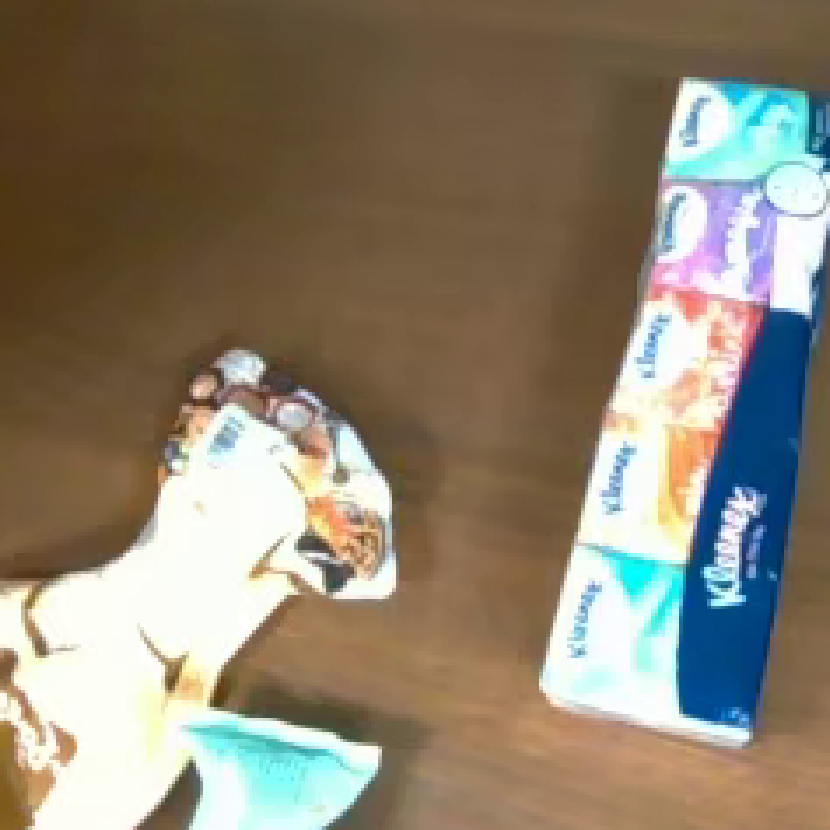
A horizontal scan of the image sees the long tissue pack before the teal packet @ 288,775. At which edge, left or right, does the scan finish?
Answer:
left
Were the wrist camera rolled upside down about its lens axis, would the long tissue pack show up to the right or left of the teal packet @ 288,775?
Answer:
left
